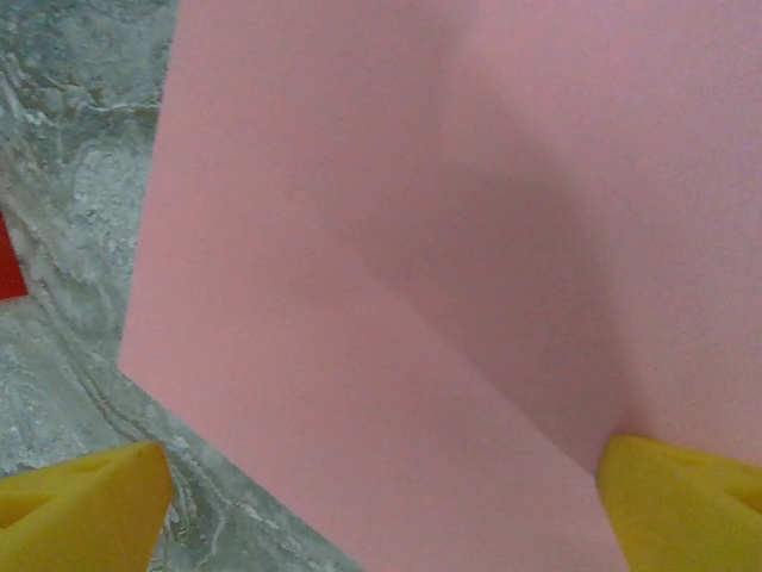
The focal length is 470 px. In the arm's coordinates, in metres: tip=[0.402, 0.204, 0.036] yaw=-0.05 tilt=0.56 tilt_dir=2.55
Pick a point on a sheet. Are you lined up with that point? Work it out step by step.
Sheet: pixel (393, 262)
Where the gripper would land: (428, 421)
Error right in the picture ≈ -0.008 m
Error up in the picture ≈ 0.038 m
Picture right, in the arm's axes = (cos(yaw), sin(yaw)) = (cos(-0.05), sin(-0.05)) = (0.999, -0.050)
Picture up, in the arm's axes = (-sin(yaw), cos(yaw)) = (0.050, 0.999)
Move = error right × picture right + error up × picture up = -0.008 × (0.999, -0.050) + 0.038 × (0.050, 0.999) = (-0.006, 0.038) m
Target = tip + move = (0.402, 0.204) + (-0.006, 0.038) = (0.396, 0.242) m
Length of the move = √((-0.006)² + 0.038²) = 0.038 m
Lined up (within 0.02 m)? 0.038 ≥ 0.02, so no
